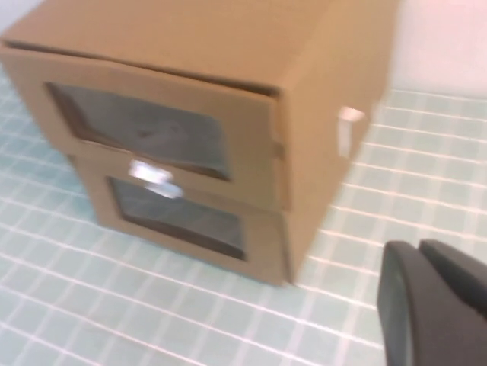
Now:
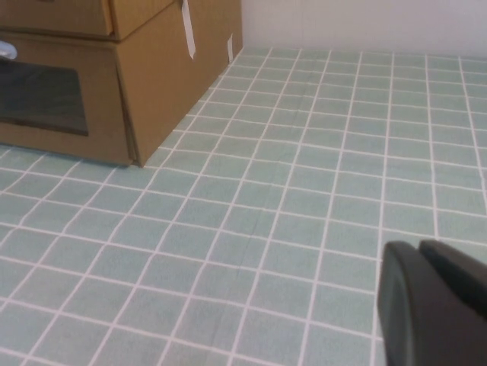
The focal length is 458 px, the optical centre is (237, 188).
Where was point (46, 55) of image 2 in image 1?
[213, 206]
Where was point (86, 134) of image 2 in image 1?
[244, 259]
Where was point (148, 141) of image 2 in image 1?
[302, 263]
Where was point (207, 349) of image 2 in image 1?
out of view
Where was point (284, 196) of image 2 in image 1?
hidden
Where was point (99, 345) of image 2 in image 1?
out of view
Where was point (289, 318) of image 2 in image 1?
out of view
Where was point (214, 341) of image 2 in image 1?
out of view
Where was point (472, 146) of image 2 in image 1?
out of view
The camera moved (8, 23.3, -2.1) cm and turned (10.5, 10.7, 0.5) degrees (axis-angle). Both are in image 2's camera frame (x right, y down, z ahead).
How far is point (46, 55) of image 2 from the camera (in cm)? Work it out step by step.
Same point in image 1: (213, 206)
Lens distortion: small
With the camera's turn undone = (213, 206) rotated by (-10.5, -10.7, -0.5) degrees = (124, 294)
Disparity in y = 294 - 55 = 239 px
Pixels from centre = 294 - 188 = 106 px
Depth = (focal length * move down - pixels from centre * move ahead) / disparity = (458 * 23.3 - 106 * (-2.1)) / 239 = (10671.4 - (-222.6)) / 239 = 10894 / 239 = 45.6 cm
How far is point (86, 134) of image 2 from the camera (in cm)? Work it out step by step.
Same point in image 1: (244, 259)
Lens distortion: small
With the camera's turn undone = (244, 259) rotated by (-10.5, -10.7, -0.5) degrees = (157, 351)
Disparity in y = 351 - 134 = 217 px
Pixels from centre = 351 - 188 = 163 px
Depth = (focal length * move down - pixels from centre * move ahead) / disparity = (458 * 23.3 - 163 * (-2.1)) / 217 = (10671.4 - (-342.3)) / 217 = 11013.7 / 217 = 50.8 cm
